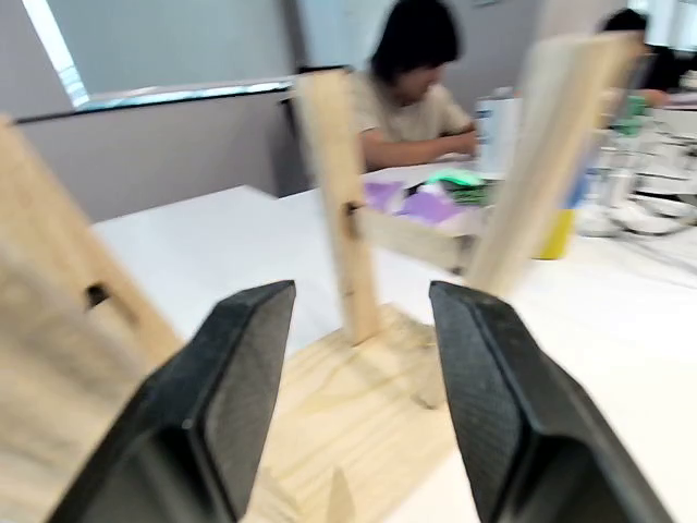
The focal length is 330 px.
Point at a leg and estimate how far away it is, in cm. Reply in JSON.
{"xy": [337, 206], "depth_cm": 23.5}
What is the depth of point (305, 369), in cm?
30.6
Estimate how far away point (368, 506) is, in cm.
19.7
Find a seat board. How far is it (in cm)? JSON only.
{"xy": [349, 414], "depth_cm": 25.8}
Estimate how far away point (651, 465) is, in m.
0.21
